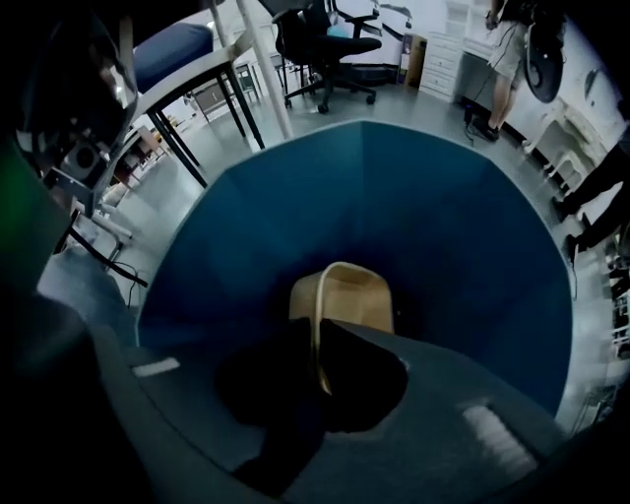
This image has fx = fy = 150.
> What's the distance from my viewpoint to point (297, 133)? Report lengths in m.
The camera is 0.655 meters from point (297, 133).
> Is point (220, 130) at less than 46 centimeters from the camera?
Nope.
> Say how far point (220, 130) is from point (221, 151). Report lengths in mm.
It's about 608 millimeters.
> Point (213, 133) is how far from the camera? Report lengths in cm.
Looks like 102.7 centimeters.
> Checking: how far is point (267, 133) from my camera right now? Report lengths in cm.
Depth: 72.5 centimeters.
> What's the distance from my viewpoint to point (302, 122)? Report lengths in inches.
That's 27.7 inches.
